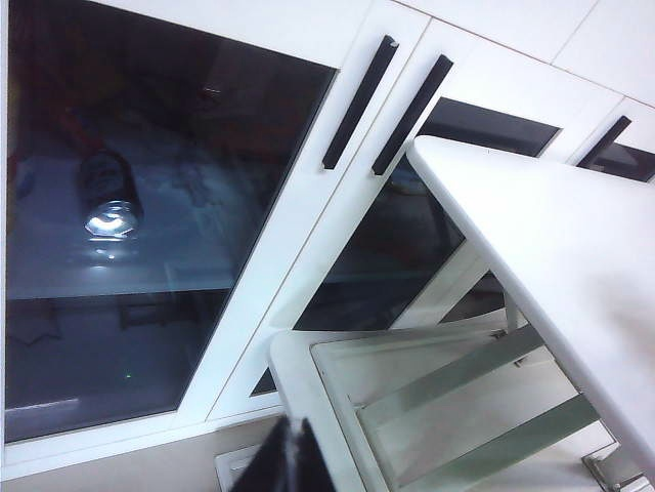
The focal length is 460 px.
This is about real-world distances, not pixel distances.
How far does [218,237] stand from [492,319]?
27.97 inches

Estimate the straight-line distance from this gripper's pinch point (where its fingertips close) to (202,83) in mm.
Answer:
379

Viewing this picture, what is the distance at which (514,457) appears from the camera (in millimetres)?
559

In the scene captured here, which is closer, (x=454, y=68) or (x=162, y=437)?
(x=454, y=68)

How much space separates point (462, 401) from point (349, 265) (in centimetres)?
31.2

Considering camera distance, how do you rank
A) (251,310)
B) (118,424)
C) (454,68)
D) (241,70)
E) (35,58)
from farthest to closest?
(118,424) → (251,310) → (454,68) → (241,70) → (35,58)

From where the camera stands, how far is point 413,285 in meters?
0.848

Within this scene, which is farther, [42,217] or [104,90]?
[42,217]

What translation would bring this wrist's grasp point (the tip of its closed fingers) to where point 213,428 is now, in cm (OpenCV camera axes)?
(-25.1, 34.6, 89.2)

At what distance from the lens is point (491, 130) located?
1.976 ft

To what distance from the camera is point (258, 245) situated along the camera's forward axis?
58.9 centimetres

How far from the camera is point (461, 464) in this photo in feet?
1.949

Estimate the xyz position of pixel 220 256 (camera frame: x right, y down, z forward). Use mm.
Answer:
(-151, 12, 604)

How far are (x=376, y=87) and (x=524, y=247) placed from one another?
0.210m

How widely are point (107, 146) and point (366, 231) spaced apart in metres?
0.348

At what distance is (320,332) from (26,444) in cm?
50.7

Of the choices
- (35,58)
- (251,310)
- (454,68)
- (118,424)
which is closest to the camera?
(35,58)

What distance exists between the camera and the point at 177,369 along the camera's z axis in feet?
2.595

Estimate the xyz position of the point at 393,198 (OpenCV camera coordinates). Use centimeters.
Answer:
(7.7, -6.5, 62.1)

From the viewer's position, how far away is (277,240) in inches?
23.48

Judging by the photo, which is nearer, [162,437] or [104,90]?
[104,90]

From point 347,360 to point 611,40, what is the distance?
0.575 metres

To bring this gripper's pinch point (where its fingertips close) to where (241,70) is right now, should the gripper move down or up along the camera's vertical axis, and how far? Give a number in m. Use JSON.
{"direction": "up", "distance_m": 0.194}

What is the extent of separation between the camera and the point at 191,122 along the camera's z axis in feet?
1.439

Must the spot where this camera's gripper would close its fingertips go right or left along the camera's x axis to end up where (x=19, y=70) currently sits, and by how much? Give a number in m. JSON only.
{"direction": "left", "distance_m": 0.224}

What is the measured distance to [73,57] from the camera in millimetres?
354

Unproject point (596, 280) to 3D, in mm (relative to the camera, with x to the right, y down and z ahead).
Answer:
(258, 33, 463)
